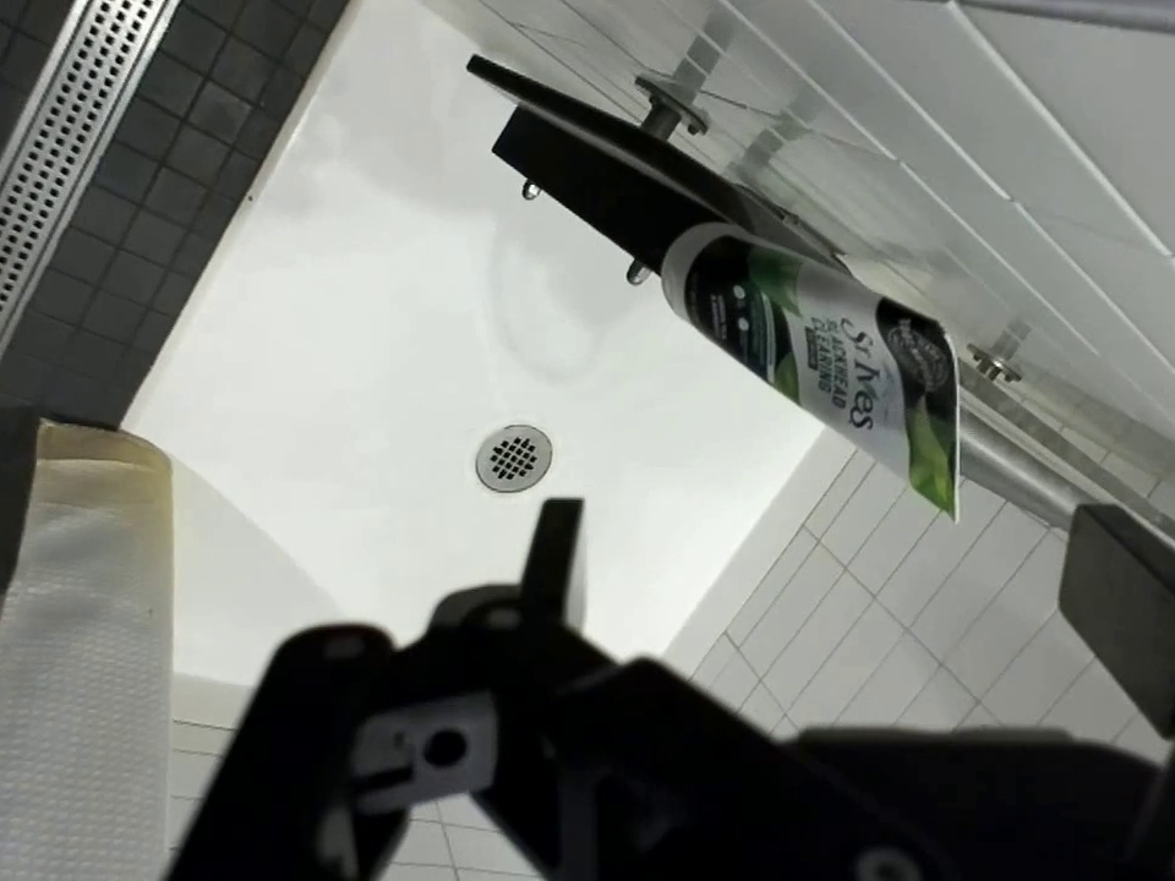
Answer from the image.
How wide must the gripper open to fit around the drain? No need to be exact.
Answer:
12 centimetres
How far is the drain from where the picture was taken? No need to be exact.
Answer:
136 centimetres
